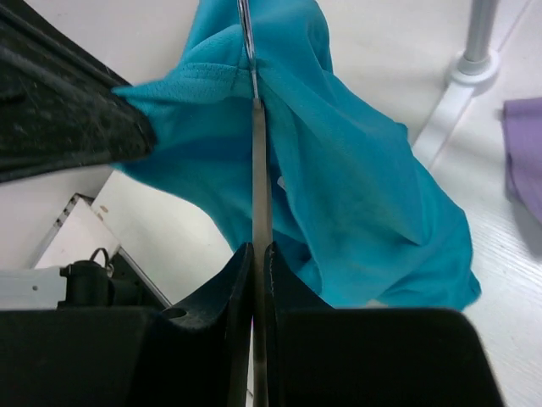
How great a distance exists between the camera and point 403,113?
18.20 inches

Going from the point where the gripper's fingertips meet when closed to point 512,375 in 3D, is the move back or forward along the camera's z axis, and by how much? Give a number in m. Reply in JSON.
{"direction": "forward", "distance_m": 0.181}

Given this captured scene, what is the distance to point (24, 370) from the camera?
3.0cm

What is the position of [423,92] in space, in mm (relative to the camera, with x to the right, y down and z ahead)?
(208, -156, 457)

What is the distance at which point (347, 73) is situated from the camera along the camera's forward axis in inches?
20.66

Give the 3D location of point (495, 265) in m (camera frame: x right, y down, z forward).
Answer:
(0.245, 0.066, 0.363)

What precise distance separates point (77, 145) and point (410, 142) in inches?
16.83

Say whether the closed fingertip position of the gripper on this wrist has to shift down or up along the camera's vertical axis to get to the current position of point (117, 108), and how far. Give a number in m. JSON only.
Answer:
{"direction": "up", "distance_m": 0.047}

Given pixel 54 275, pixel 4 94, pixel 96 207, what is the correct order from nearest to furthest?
pixel 4 94 → pixel 54 275 → pixel 96 207

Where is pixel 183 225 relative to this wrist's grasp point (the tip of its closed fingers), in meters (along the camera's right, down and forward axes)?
(-0.152, 0.015, 0.441)

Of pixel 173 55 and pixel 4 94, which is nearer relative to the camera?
pixel 4 94

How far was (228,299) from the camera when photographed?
0.084 m

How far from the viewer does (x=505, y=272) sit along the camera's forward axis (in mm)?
357

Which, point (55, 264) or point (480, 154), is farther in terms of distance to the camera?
point (55, 264)

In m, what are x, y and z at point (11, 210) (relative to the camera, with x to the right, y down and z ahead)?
(-0.548, 0.010, 0.693)

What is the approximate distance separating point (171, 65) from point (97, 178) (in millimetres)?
314

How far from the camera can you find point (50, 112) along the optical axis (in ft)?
0.309

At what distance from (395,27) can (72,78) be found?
53.9cm

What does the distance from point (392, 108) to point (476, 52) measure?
0.392 ft

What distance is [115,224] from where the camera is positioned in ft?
2.218

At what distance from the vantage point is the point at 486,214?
0.381 m

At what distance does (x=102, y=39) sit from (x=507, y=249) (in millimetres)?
740

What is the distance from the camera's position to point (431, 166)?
0.420 m

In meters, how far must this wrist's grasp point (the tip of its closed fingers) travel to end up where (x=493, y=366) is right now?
0.331

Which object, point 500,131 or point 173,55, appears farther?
point 173,55

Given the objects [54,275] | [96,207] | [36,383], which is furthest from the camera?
[96,207]

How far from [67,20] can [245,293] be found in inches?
27.41
